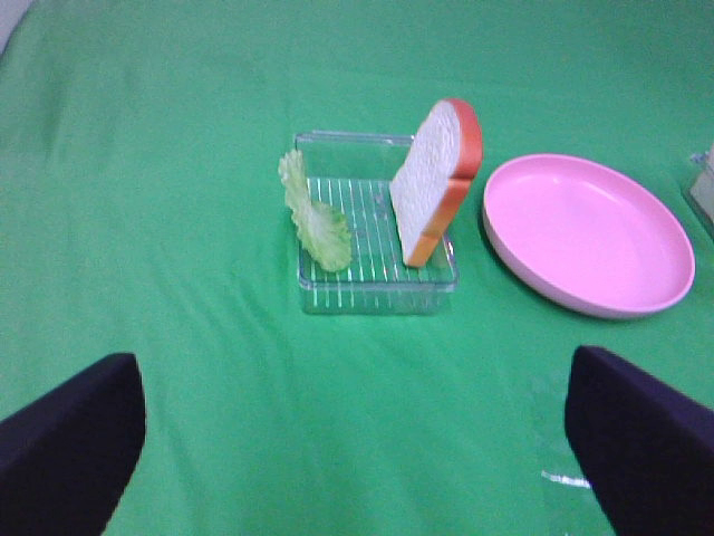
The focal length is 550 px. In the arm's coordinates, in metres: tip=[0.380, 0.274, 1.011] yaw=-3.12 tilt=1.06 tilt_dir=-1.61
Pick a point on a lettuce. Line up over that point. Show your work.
Lettuce: at (324, 231)
Spot straight below the gripper: below the image
Offset right in the image ≈ 0.010 m
Offset up in the image ≈ 0.286 m
Image right, in the arm's axes = (cos(yaw), sin(yaw)) = (cos(-3.12), sin(-3.12)) = (-1.000, -0.022)
Image up, in the arm's axes = (-sin(yaw), cos(yaw)) = (0.022, -1.000)
Move = offset right · image right + offset up · image up = 0.010 · (-1.000, -0.022) + 0.286 · (0.022, -1.000) = (-0.004, -0.286) m
New position = tip + move = (0.380, 0.274) + (-0.004, -0.286) = (0.376, -0.012) m
Length of the move = √((-0.004)² + (-0.286)²) = 0.286 m
Lined up before moving (within 0.02 m)? 0.286 ≥ 0.02, so no
